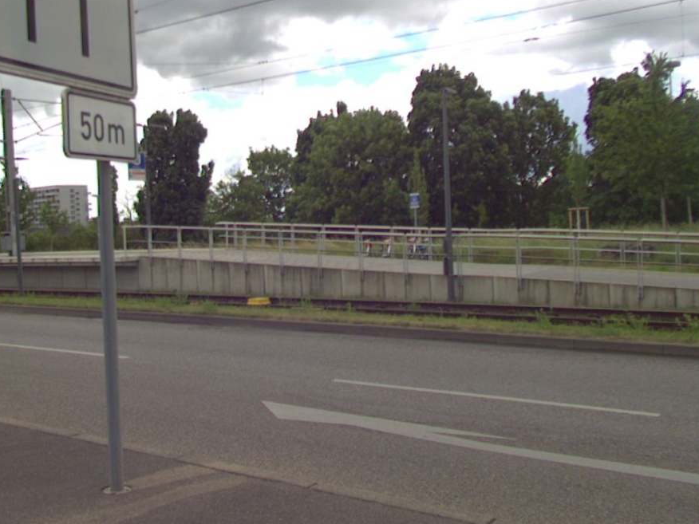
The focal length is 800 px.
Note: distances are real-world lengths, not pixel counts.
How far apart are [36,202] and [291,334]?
151 feet

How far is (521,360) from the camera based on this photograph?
9.50 m

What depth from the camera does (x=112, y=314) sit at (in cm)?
1451

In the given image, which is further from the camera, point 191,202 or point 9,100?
point 191,202

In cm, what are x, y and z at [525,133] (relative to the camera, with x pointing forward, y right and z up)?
(4748, 1005, 724)

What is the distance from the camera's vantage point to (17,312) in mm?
15977

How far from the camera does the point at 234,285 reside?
21.7m

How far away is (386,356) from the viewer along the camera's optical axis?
9810mm

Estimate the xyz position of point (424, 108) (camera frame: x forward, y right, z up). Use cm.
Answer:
(4397, 399, 812)

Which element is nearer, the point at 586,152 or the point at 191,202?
the point at 586,152

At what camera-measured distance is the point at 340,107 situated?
5121 centimetres

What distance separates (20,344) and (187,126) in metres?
47.0

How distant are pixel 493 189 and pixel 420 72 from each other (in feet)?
28.1

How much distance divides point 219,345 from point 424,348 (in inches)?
108

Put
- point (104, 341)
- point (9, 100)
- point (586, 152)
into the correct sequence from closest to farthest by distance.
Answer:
point (104, 341) → point (9, 100) → point (586, 152)

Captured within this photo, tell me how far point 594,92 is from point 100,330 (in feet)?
127

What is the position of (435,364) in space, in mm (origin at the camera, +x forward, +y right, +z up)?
(9304, 943, -1129)

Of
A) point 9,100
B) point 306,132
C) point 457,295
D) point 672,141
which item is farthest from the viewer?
point 306,132

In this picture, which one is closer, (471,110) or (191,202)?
(471,110)

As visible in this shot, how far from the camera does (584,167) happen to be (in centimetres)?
3672

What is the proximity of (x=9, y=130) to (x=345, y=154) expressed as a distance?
67.0 ft

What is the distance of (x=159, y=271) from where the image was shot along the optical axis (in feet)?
75.9

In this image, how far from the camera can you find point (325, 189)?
46.4m
